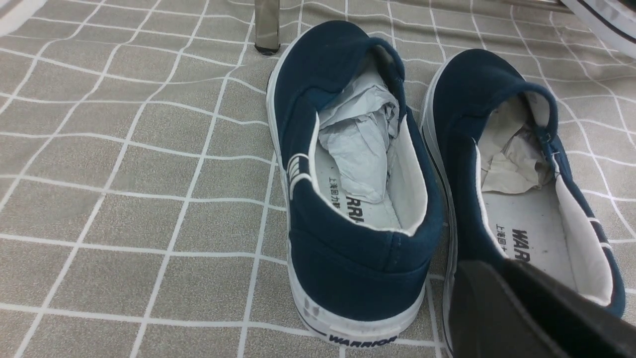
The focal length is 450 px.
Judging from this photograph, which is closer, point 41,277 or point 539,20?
point 41,277

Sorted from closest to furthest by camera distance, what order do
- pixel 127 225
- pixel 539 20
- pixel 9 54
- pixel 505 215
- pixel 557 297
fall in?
pixel 557 297, pixel 127 225, pixel 505 215, pixel 9 54, pixel 539 20

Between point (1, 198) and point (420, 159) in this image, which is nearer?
point (420, 159)

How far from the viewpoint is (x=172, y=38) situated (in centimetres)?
40.3

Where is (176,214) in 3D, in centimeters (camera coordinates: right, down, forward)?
(-8.4, 1.7, 26.2)

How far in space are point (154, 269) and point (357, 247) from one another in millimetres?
120

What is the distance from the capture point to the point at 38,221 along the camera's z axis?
0.817 feet

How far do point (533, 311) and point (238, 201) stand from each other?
0.20 metres

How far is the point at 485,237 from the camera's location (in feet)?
0.69

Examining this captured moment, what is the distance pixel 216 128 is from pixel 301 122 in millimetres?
107

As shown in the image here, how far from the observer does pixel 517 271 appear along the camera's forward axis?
10.8 centimetres

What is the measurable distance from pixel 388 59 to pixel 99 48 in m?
0.26

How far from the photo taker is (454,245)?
25.4 centimetres

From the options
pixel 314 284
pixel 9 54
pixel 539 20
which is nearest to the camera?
pixel 314 284

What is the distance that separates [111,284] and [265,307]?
0.08 m

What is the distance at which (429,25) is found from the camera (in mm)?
471

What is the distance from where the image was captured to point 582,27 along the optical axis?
500 millimetres

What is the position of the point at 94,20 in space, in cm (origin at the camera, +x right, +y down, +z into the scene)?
(-20.7, -15.1, 41.4)

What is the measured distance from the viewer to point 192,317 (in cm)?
21.8

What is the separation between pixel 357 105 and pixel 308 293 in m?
0.12

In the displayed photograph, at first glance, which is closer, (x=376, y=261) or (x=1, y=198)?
(x=376, y=261)

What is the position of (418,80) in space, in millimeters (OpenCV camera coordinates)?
(86, -91, 393)

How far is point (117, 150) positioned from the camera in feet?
0.96
